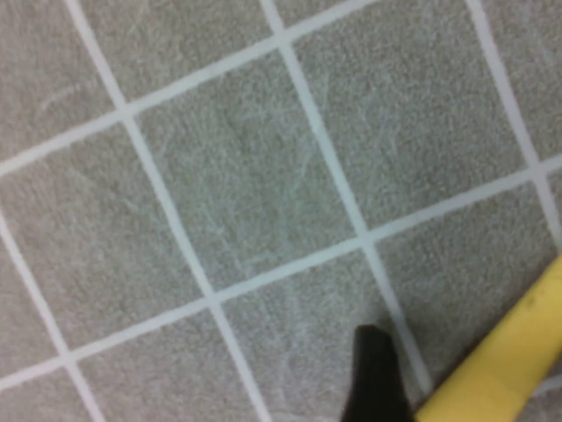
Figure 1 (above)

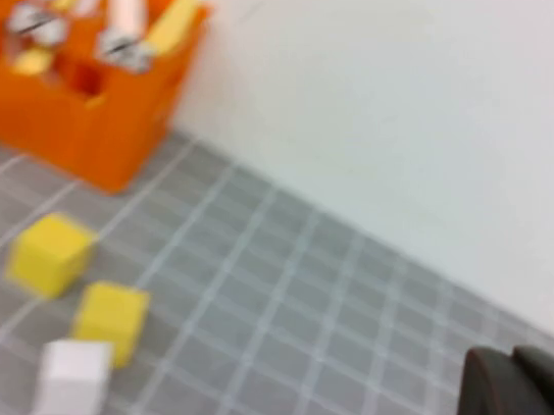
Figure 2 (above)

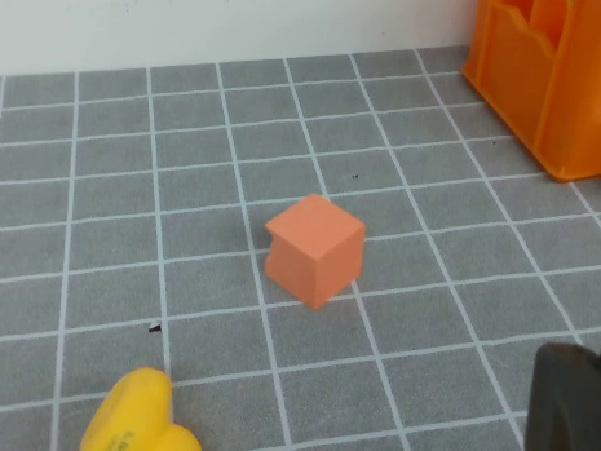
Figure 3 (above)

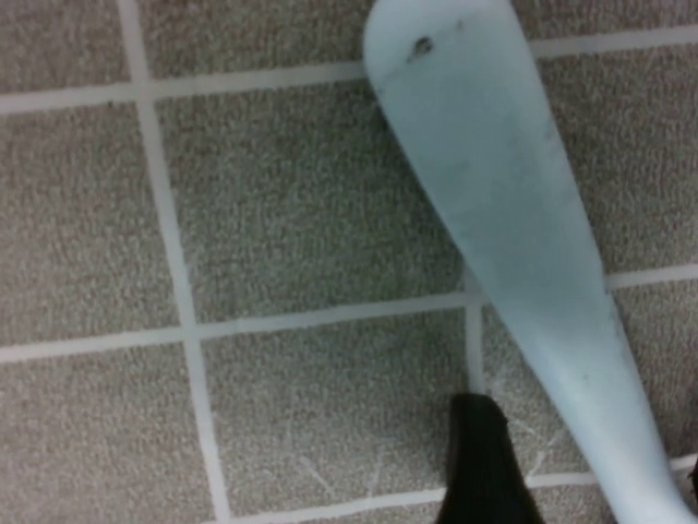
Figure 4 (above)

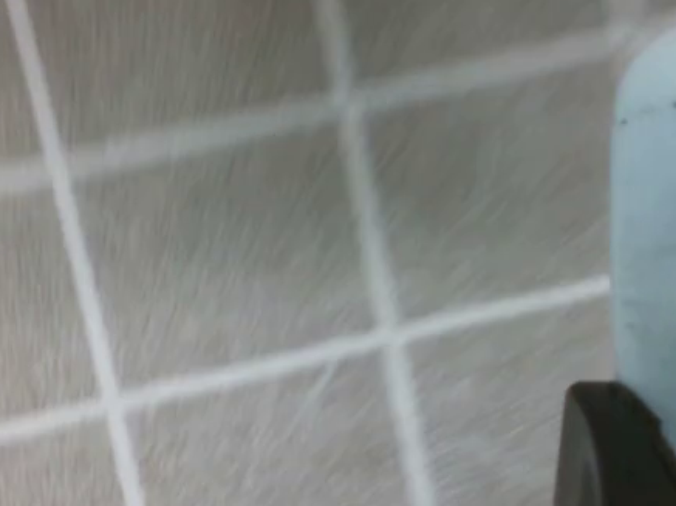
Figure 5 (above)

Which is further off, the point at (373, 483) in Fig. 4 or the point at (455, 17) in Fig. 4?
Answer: point at (373, 483) in Fig. 4
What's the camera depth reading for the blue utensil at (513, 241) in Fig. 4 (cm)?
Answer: 10.7
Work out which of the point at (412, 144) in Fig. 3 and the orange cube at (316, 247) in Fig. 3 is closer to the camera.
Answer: orange cube at (316, 247) in Fig. 3
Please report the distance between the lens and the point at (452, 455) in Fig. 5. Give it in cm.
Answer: 18.0
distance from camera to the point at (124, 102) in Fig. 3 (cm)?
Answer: 53.3
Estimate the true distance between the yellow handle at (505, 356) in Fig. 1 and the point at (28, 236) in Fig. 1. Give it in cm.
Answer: 11.5
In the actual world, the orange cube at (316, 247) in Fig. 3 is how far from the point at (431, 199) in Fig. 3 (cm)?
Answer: 11.5
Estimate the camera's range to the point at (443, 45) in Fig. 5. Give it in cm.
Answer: 16.3
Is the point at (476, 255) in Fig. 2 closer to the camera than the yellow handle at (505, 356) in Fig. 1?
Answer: no
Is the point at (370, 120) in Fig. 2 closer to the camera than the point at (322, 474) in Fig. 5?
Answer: no
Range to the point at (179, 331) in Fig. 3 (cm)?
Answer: 38.4
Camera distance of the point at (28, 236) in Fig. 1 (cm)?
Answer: 13.1
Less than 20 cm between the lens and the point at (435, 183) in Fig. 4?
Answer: yes
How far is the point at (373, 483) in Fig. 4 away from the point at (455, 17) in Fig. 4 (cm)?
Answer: 8.3
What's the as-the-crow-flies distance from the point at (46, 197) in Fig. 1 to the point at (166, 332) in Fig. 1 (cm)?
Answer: 4.4
